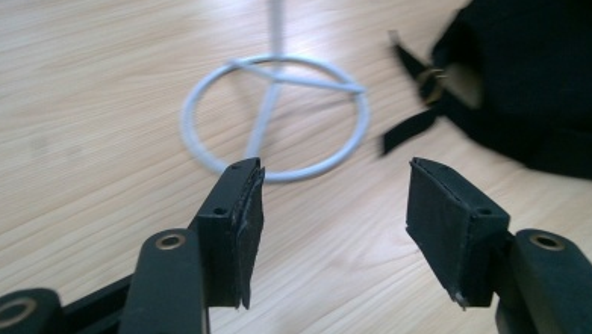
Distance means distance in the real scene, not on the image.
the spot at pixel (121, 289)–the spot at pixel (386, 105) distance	9.0 inches
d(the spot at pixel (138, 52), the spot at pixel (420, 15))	11.0 inches
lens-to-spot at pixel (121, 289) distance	2.6 inches
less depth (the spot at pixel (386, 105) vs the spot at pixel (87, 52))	The spot at pixel (386, 105)
